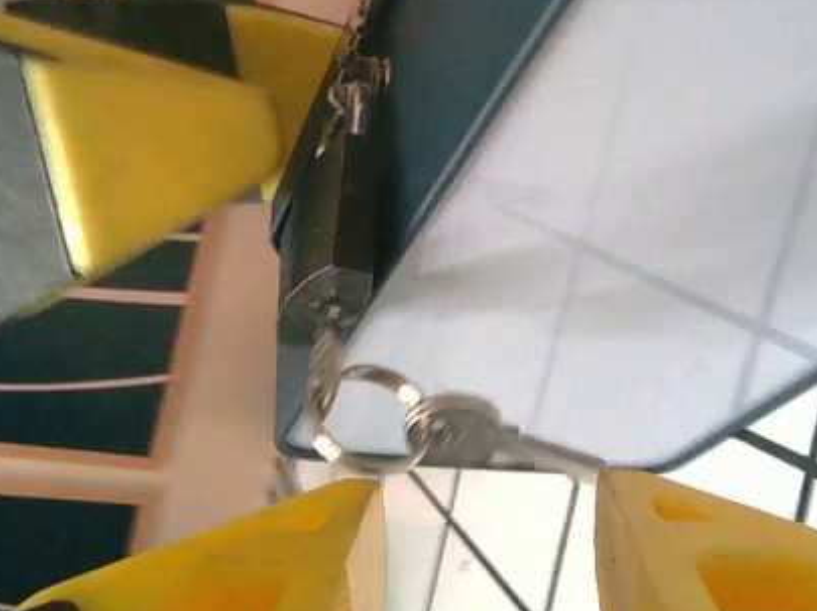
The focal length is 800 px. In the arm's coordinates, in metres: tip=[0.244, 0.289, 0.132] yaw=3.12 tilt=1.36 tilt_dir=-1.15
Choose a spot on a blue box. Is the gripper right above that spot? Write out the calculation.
Blue box: at (733, 97)
Where the gripper would land: right of the image
Gap right in the image ≈ 0.027 m (as if seen from straight overhead; perspective puts the point's pixel left of the landing spot)
Gap up in the image ≈ 0.056 m
Image right, in the arm's axes = (cos(yaw), sin(yaw)) = (cos(3.12), sin(3.12)) = (-1.000, 0.022)
Image up, in the arm's axes = (-sin(yaw), cos(yaw)) = (-0.022, -1.000)
Move = gap right * image right + gap up * image up = 0.027 * (-1.000, 0.022) + 0.056 * (-0.022, -1.000) = (-0.028, -0.055) m
New position = tip + move = (0.244, 0.289) + (-0.028, -0.055) = (0.216, 0.234) m
Length of the move = sqrt((-0.028)^2 + (-0.055)^2) = 0.062 m
Lined up (within 0.02 m)? 0.062 >= 0.02, so no
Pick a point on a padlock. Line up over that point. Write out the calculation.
Padlock: at (323, 293)
Where the gripper would land: right of the image
Gap right in the image ≈ -0.026 m
Gap up in the image ≈ 0.040 m
Image right, in the arm's axes = (cos(yaw), sin(yaw)) = (cos(3.12), sin(3.12)) = (-1.000, 0.022)
Image up, in the arm's axes = (-sin(yaw), cos(yaw)) = (-0.022, -1.000)
Move = gap right * image right + gap up * image up = -0.026 * (-1.000, 0.022) + 0.040 * (-0.022, -1.000) = (0.025, -0.041) m
New position = tip + move = (0.244, 0.289) + (0.025, -0.041) = (0.269, 0.248) m
Length of the move = sqrt(0.025^2 + (-0.041)^2) = 0.048 m
Lined up before the move (within 0.02 m)? 0.048 >= 0.02, so no
